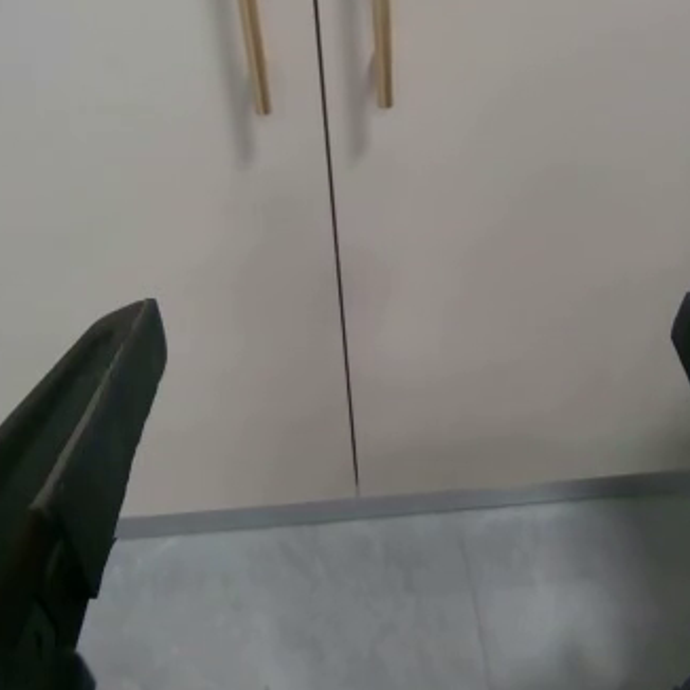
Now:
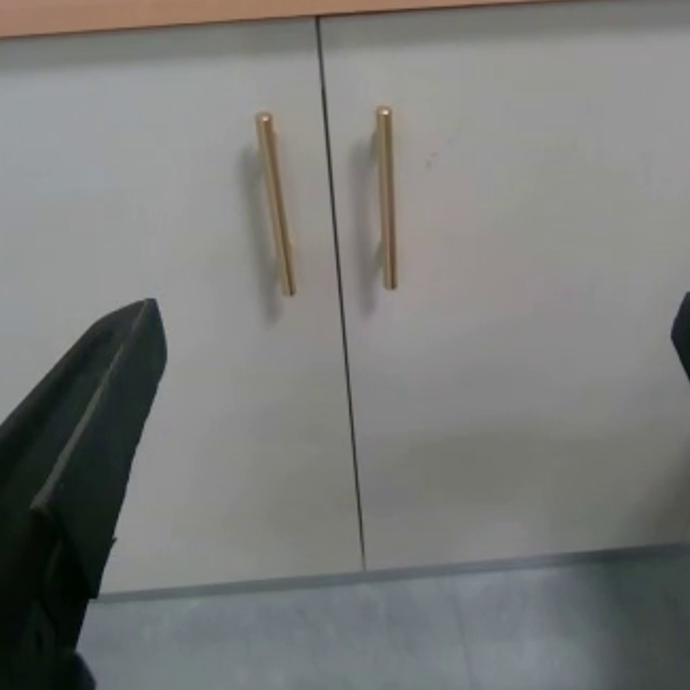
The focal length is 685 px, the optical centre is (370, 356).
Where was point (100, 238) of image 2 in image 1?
[39, 49]
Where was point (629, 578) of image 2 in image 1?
[654, 515]
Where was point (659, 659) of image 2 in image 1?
out of view
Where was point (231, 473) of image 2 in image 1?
[205, 375]
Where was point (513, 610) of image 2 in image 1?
[525, 548]
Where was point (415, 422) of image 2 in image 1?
[415, 309]
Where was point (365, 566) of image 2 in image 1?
[359, 492]
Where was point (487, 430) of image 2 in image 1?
[498, 320]
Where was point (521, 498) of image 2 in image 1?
[536, 411]
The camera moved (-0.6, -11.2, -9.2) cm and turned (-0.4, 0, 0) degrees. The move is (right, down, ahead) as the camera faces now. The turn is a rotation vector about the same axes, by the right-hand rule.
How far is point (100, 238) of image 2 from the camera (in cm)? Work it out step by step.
Match in image 1: (39, 49)
Lens distortion: small
Corrected for the turn = (39, 49) rotated by (0.4, 0, 0) degrees = (38, 43)
Parallax in y = 43 - 238 = -195 px
Pixels from centre = 43 - 356 = -313 px
Depth = (focal length * move down - pixels from centre * move ahead) / parallax = (685 * (-11.2) - (-313) * (-9.2)) / (-195) = (-7672 - 2879.6) / (-195) = -10551.6 / (-195) = 54.1 cm
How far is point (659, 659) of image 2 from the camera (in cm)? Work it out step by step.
Match in image 1: out of view, so can't triangulate
Depth ~ 84.1 cm
